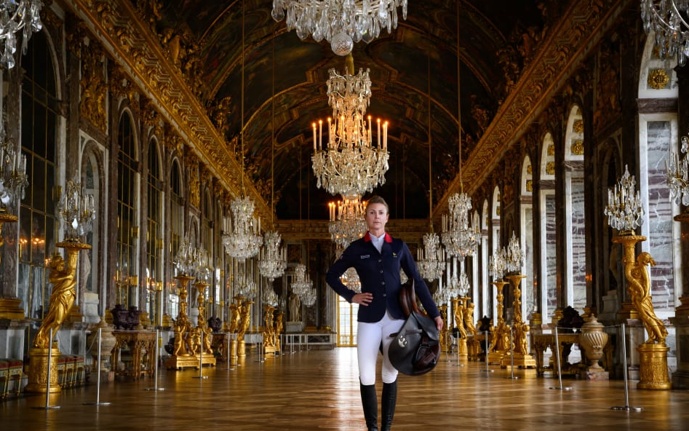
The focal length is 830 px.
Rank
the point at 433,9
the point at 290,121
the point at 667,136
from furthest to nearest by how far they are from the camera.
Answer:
the point at 290,121, the point at 433,9, the point at 667,136

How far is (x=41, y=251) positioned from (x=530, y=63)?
11.1m

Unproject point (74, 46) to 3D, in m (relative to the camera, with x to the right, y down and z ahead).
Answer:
(-4.35, -2.73, 13.37)

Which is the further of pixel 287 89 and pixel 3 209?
pixel 287 89

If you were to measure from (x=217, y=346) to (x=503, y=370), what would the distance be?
29.4 feet

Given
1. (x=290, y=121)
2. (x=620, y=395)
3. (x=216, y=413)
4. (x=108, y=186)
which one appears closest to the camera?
(x=216, y=413)

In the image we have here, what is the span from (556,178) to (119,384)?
32.9 ft

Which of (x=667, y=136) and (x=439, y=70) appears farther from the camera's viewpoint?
(x=439, y=70)

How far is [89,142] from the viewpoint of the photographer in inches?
557

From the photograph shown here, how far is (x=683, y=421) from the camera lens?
21.6 ft

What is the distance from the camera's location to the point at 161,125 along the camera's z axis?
19631 mm

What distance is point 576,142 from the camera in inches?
677

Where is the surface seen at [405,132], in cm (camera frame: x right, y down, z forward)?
(270, -369, 3660)

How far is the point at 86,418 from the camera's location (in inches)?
275

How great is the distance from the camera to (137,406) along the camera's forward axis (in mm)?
8179

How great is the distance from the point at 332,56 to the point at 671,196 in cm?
2056

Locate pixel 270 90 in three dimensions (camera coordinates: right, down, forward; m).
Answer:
(-2.64, -4.44, 29.46)

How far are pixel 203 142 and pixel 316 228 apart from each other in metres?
17.9

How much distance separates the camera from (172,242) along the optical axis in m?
20.6

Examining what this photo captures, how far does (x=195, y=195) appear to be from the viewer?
23.9 m

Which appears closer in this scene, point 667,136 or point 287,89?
point 667,136

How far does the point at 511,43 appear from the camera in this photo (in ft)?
66.3

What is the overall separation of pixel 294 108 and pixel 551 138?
1577 cm
